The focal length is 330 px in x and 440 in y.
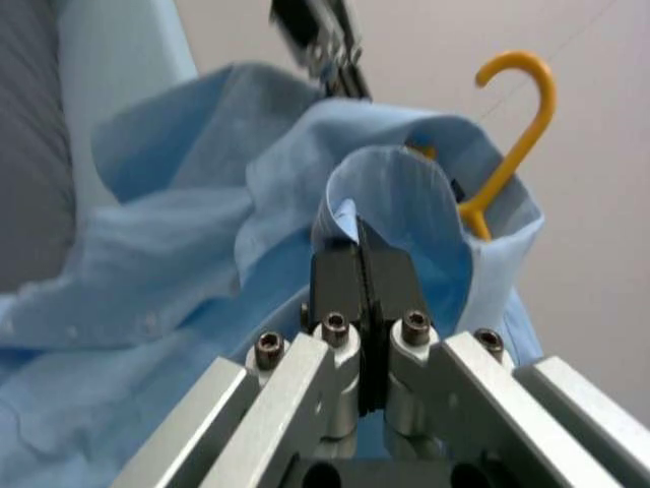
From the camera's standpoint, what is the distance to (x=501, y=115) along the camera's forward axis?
1.958 ft

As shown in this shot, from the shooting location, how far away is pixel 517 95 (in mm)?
590

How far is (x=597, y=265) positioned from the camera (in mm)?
505

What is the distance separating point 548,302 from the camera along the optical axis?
0.523m

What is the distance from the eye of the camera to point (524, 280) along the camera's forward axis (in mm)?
541

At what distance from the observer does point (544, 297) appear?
52.6 cm

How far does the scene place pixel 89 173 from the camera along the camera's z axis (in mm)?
881
